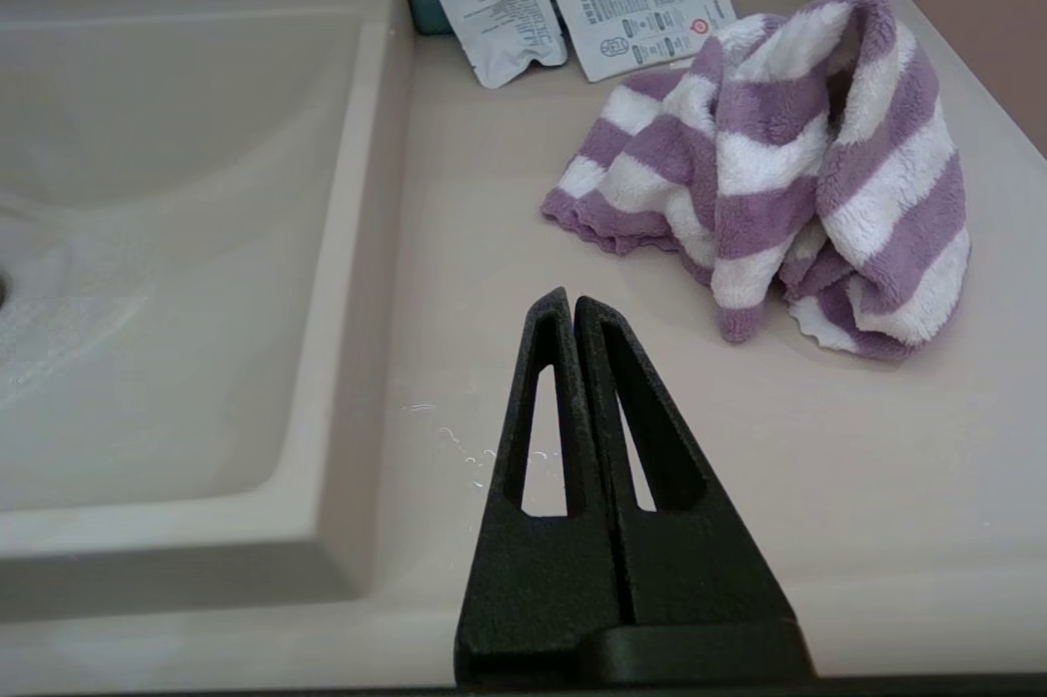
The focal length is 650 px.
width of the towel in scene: 6.8 inches.
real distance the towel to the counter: 4.8 inches.
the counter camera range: 10.5 inches.
